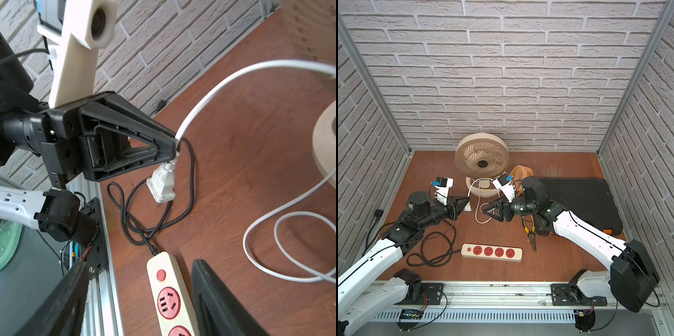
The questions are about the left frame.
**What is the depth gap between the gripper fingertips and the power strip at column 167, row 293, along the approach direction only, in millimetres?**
109 millimetres

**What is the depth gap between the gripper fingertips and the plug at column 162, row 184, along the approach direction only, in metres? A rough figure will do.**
0.08 metres

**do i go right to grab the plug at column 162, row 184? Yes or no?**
Yes

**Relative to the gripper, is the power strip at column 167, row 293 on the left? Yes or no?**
No

